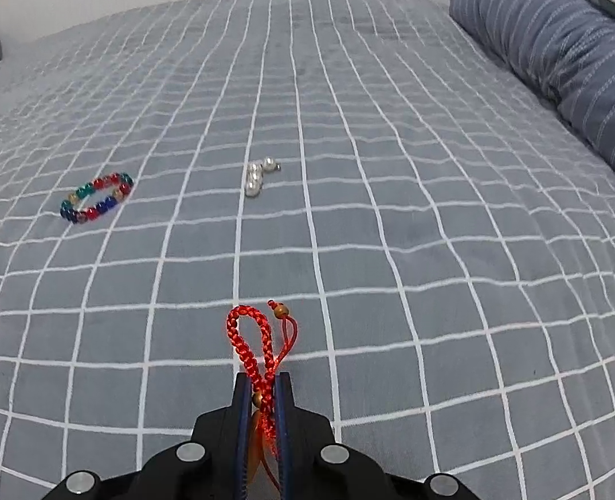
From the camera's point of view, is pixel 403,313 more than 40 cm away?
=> No
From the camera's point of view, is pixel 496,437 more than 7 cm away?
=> Yes
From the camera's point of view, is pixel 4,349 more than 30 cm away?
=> No
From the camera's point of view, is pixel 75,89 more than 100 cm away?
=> No
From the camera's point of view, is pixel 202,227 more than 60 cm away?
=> No
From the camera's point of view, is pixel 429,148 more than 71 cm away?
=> No
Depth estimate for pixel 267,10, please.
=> 72.4 cm
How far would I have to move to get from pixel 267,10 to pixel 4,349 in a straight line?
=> 87.2 cm
